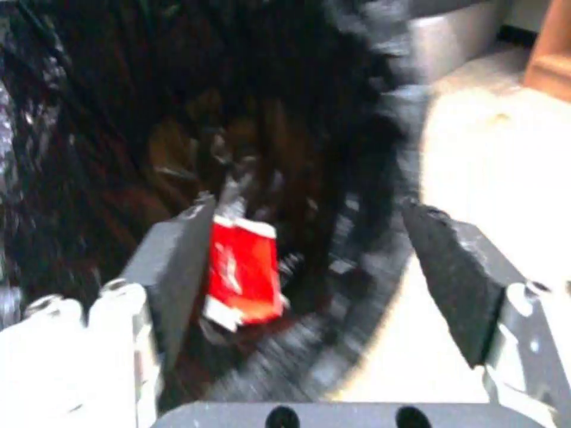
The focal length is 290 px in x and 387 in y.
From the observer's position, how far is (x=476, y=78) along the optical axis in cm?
101.2

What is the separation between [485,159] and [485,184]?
9.2cm

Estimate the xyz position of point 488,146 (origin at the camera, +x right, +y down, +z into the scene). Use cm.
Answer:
(51.6, -13.5, 73.3)

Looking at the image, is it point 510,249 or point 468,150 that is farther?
point 468,150

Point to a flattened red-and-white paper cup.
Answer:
(244, 270)

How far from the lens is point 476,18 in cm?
97.3

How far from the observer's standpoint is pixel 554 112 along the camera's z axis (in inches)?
32.82

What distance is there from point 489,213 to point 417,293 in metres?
0.246

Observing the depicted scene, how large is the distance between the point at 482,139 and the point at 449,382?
57.6 cm

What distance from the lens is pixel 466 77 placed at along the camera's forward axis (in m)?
1.023

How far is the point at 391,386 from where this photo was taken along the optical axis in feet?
1.216

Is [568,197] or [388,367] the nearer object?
[388,367]

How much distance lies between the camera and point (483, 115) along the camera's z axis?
0.835 m

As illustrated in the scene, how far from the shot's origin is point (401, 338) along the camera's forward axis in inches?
16.24

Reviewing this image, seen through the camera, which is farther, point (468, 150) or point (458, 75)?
point (458, 75)

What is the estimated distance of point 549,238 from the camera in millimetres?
526

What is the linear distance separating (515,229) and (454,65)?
0.673 m

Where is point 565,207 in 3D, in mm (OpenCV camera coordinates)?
(557, -14, 575)
